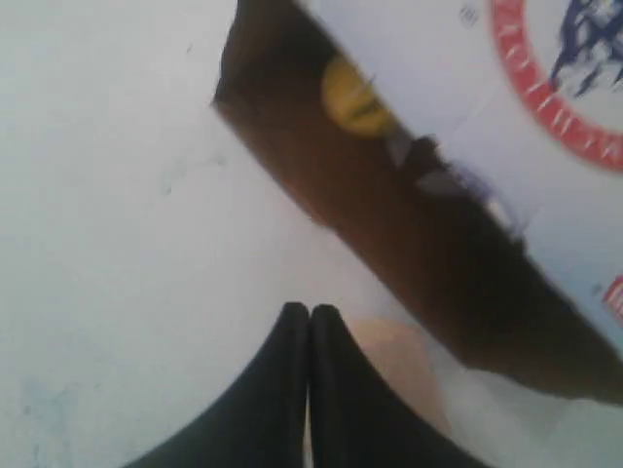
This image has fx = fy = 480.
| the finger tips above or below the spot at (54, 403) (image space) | above |
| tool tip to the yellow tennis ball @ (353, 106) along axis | 21.1 cm |
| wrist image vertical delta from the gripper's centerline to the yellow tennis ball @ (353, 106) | 2.9 cm up |
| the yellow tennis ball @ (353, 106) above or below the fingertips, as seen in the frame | above |
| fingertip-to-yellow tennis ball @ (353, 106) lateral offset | 3.1 cm right |
